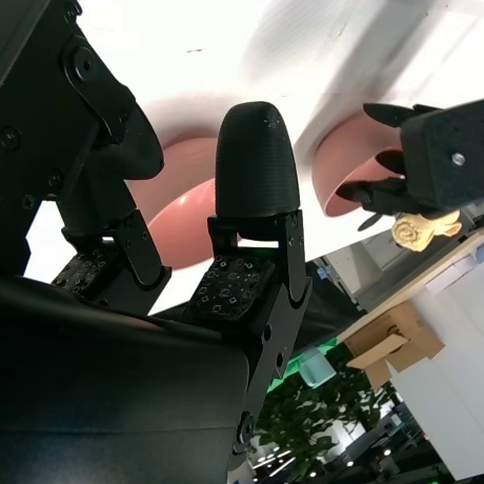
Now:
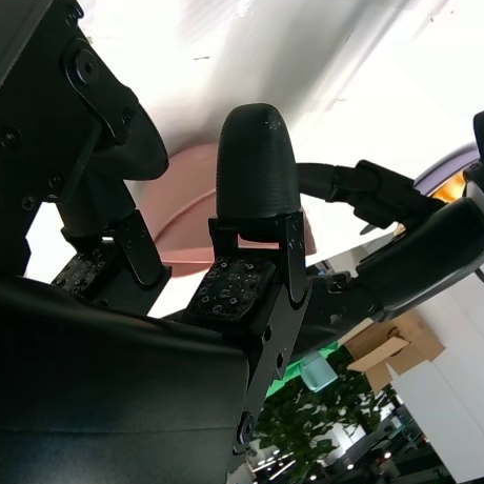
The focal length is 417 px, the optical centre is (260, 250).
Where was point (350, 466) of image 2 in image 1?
[350, 463]
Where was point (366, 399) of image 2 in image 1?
[366, 396]
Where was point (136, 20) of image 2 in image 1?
[129, 11]
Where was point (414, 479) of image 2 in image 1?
[413, 476]
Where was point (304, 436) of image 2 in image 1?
[304, 433]
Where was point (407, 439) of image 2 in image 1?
[407, 436]
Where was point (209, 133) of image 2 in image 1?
[204, 126]
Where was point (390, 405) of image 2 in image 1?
[390, 403]
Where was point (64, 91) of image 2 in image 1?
on the gripper
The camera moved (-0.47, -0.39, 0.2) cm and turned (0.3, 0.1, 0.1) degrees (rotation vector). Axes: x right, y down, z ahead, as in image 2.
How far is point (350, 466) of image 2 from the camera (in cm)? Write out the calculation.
In image 1: (350, 463)
Lens distortion: small
Corrected for the turn = (350, 463) rotated by (-0.3, -0.1, -0.1) degrees = (350, 466)
Parallax in x = 350 - 350 = 0 px, too small to triangulate
Estimated depth: about 439.8 cm
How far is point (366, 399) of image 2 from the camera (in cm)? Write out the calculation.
In image 1: (366, 396)
Lens distortion: small
Corrected for the turn = (366, 396) rotated by (-0.3, -0.1, -0.1) degrees = (366, 398)
Parallax in y = 398 - 399 = -1 px, too small to triangulate
Estimated depth: about 404.1 cm
